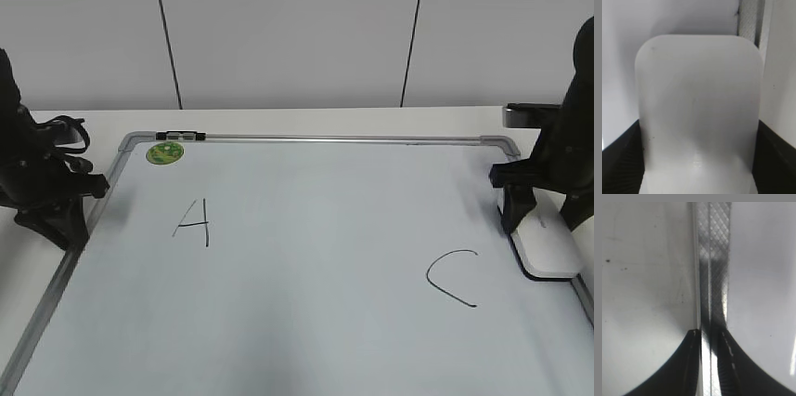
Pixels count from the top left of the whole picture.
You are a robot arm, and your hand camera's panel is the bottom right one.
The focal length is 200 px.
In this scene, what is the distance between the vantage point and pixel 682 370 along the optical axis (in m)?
0.078

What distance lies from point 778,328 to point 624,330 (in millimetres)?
101

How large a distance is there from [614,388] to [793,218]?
0.158 metres

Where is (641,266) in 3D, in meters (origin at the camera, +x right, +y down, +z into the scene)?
(-0.032, -0.018, 0.111)

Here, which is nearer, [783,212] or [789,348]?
[783,212]

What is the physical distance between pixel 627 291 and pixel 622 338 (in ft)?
0.105

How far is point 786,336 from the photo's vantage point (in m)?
0.140

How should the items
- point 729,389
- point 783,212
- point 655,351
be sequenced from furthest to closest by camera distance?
point 655,351, point 783,212, point 729,389

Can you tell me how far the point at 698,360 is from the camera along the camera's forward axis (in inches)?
4.29

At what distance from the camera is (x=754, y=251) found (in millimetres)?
113

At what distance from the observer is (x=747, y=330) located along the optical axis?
13.3 centimetres

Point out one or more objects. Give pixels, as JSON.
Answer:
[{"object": "grey frame strip", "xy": [714, 262]}]

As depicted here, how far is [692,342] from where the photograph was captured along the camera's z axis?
0.099 meters

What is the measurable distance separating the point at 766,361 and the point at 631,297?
10.6 centimetres

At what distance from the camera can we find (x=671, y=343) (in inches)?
5.30

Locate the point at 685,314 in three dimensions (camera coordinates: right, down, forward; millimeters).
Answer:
(-8, 10, 126)

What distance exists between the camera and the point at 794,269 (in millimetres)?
122

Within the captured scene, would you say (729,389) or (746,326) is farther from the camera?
(746,326)
